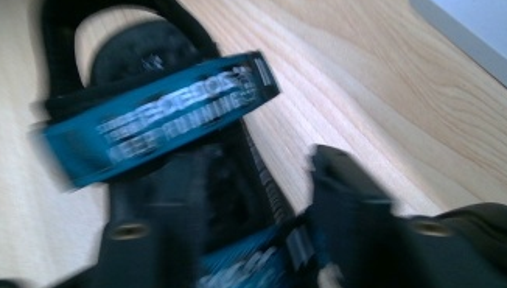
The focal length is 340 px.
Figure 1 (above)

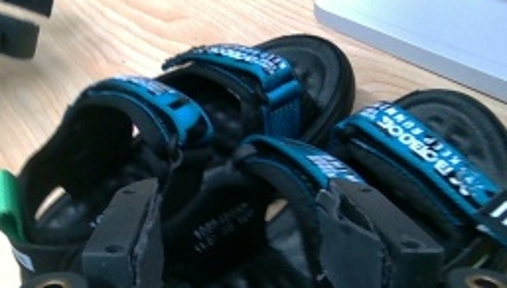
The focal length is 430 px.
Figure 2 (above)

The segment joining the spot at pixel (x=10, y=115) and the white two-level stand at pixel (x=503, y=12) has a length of 13 inches.
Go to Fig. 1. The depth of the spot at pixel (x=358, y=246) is 3 inches.
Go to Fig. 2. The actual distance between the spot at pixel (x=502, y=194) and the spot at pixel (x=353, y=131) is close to 2 inches.
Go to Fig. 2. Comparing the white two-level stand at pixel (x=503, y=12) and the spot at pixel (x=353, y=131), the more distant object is the white two-level stand at pixel (x=503, y=12).
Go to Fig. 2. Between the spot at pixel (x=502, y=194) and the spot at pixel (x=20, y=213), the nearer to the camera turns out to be the spot at pixel (x=20, y=213).
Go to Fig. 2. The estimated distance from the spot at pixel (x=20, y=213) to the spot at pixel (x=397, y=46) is 9 inches.
